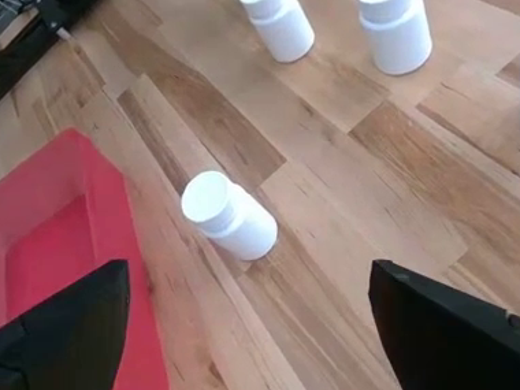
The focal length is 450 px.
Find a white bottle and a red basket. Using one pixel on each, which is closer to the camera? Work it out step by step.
White bottle: pixel (229, 215), depth: about 27.6 cm
Red basket: pixel (44, 227), depth: about 46.8 cm
Depths: 27.6 < 46.8
Closer: white bottle
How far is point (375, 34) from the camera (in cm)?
29.9
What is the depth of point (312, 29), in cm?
39.1
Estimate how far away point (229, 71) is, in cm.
42.5
